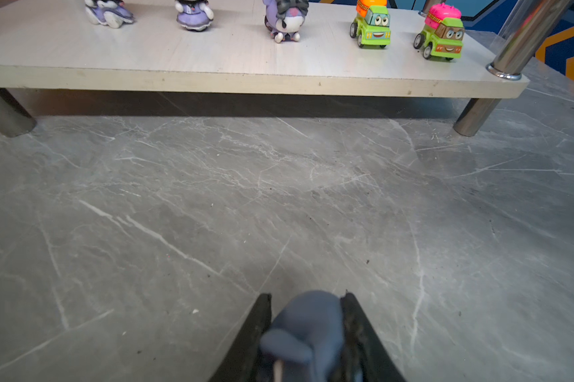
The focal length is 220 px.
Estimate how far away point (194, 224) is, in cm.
16.5
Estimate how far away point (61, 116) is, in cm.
21.9
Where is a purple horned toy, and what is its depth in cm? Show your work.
Location: (286, 3)
Edges: (266, 12), (307, 12)
Apparent span = 307 - 266 = 41 px
Physical span ≈ 3.6 cm
Depth = focal length × physical span / apparent span = 220 × 3.6 / 41 = 19.3 cm
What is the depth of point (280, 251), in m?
0.159
